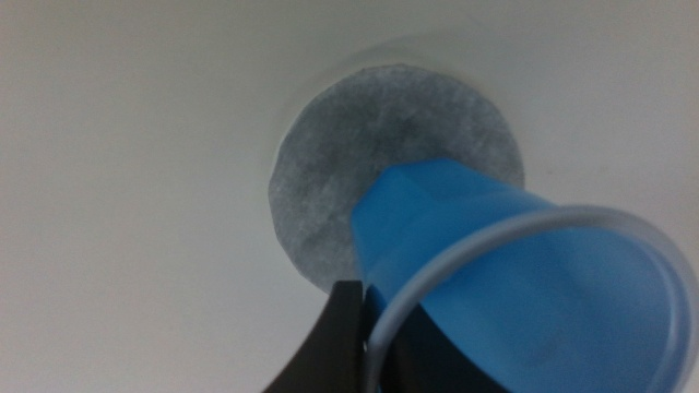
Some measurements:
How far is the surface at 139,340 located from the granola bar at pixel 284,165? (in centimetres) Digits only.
no granola bar in view
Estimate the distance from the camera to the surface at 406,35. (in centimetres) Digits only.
15.3
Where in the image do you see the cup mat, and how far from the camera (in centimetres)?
360,154, 16.0 centimetres
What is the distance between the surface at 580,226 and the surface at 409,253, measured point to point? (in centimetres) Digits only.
6.0
